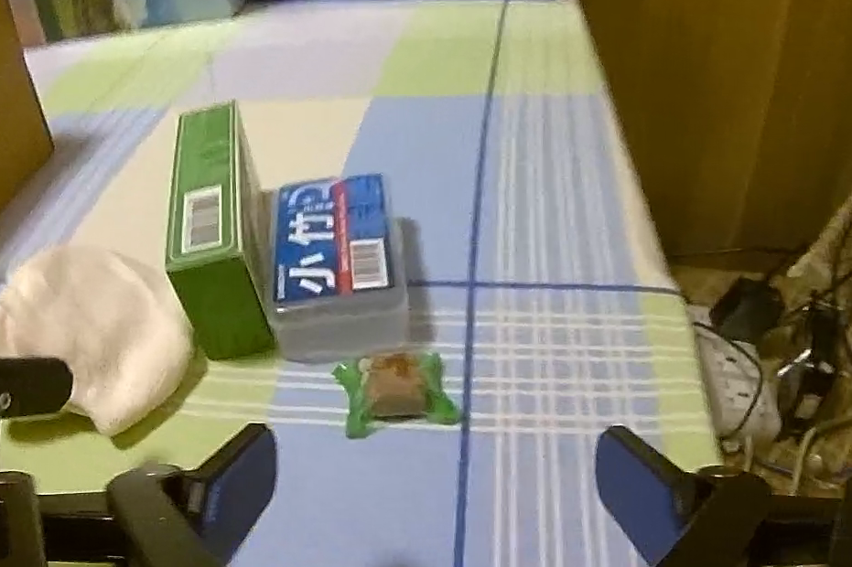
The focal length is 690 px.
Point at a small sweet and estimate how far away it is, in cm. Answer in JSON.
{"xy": [398, 385], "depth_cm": 24.7}
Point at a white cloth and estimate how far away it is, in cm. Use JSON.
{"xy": [88, 306], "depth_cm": 25.0}
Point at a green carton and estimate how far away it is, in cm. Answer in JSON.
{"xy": [215, 212], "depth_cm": 26.1}
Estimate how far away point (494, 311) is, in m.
0.291
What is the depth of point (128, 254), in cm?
33.3
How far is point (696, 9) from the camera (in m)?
0.652
